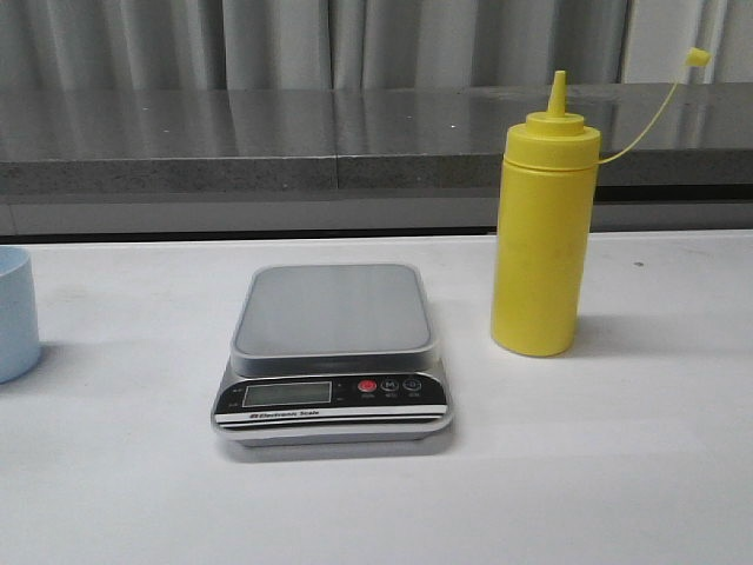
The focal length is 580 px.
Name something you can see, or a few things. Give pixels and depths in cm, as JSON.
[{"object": "grey curtain", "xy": [46, 45], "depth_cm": 126.7}]
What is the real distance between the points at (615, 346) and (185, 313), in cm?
35.4
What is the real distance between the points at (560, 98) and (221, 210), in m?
0.409
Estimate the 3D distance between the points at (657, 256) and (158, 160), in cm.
53.6
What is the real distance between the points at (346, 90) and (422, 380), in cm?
95.8
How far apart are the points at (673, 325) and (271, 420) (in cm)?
33.1
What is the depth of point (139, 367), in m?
0.426
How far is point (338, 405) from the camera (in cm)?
34.8
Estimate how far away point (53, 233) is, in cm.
67.0
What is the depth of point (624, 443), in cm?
34.4
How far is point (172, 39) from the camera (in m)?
1.243
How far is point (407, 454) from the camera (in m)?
0.340
